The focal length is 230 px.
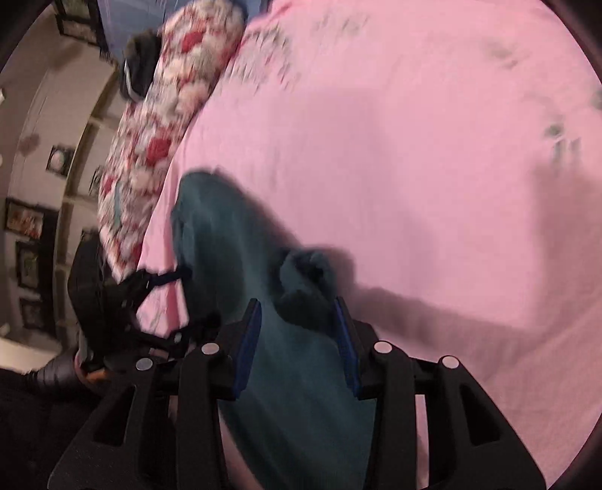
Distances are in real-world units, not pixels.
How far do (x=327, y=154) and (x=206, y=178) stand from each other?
15.8 cm

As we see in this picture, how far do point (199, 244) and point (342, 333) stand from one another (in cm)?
20.1

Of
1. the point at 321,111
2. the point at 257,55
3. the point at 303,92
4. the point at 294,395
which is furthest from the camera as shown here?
the point at 257,55

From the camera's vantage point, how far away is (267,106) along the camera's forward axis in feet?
0.79

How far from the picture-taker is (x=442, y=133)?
0.11m

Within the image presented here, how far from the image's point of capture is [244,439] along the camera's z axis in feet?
0.49

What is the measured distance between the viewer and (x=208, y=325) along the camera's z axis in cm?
20.6

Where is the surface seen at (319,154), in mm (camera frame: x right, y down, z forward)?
(17, -72, 172)

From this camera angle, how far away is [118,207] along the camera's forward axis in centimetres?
46.9

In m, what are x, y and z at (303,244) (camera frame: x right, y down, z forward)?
(0.004, -0.002, 0.165)

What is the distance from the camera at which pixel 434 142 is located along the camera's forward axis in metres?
0.11

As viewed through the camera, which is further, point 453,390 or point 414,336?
point 414,336

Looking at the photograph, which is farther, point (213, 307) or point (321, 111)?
point (213, 307)

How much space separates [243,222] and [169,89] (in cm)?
43.8

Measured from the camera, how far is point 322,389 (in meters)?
0.12

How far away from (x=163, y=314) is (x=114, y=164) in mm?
557

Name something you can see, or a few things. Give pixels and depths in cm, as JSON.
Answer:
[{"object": "teal pants", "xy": [305, 287], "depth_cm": 13.1}]

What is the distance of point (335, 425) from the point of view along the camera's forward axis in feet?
0.35
